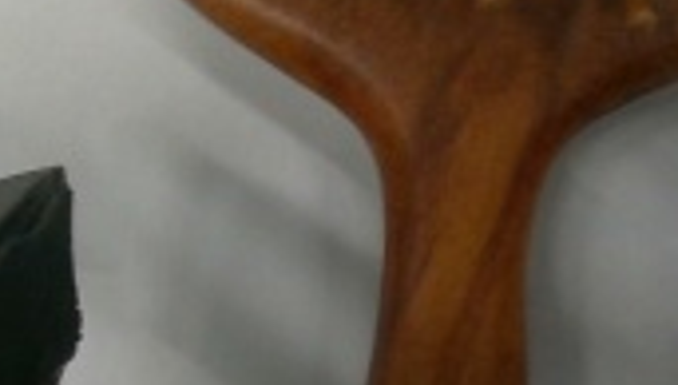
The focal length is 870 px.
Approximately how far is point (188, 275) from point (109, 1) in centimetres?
3.9

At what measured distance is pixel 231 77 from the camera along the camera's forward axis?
0.382 feet

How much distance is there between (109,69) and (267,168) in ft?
0.083

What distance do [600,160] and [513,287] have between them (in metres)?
0.026

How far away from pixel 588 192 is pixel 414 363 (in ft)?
0.117

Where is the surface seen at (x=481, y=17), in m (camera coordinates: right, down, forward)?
(0.017, -0.020, 0.100)

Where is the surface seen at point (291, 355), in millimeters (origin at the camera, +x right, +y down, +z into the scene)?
(-7, 22, 119)

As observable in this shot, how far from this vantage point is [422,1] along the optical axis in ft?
0.329

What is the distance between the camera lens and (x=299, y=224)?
118 mm

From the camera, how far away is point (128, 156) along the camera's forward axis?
0.383 ft

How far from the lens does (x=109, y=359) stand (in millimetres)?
118

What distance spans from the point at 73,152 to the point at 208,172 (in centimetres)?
1.9

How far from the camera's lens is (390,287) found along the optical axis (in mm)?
106

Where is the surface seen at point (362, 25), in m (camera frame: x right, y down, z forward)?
(0.003, -0.020, 0.101)

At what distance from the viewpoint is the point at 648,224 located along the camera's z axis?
11.9cm

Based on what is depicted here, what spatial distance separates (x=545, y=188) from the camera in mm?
118

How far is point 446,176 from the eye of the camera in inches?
4.03
